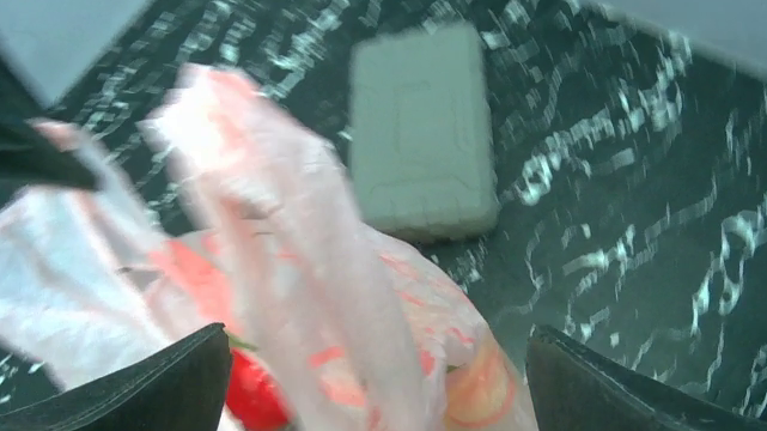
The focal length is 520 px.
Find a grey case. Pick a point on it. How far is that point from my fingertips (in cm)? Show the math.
Where the fingertips would meet: at (356, 328), depth ≈ 14.9 cm
Grey case: at (422, 176), depth ≈ 42.5 cm
Ahead = object depth − fingertip depth = 42.5 − 14.9 = 27.6 cm
Right of the fingertips ≈ 4.0 cm
Down from the fingertips ≈ -9.1 cm
Straight-line distance = √(ahead² + right² + down²) = √(27.6² + 4.0² + (-9.1)²) = 29.3 cm
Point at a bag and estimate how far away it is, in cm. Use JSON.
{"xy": [53, 299], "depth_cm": 28.4}
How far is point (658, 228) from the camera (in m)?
0.408
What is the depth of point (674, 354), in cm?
37.5
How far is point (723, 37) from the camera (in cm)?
42.7
